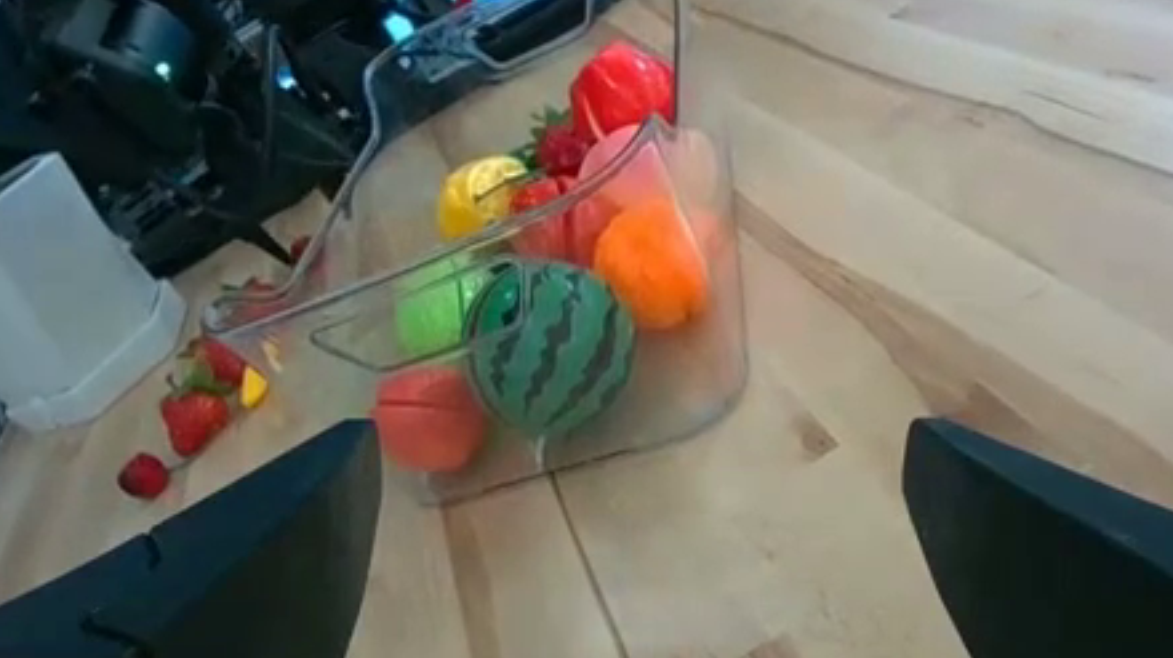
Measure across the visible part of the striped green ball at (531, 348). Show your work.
True span ≈ 5.4 cm
Edge pixels: (473, 348), (633, 348)
Span in the image = 633 - 473 = 160 px
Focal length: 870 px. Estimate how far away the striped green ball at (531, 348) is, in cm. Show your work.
Depth = focal length * true span / span in the image = 870 * 5.4 / 160 = 29.4 cm
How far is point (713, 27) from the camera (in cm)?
56.9
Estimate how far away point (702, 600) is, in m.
0.248
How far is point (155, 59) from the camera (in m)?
0.399
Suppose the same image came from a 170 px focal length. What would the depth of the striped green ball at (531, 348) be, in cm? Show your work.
Depth = focal length * true span / span in the image = 170 * 5.4 / 160 = 5.7 cm
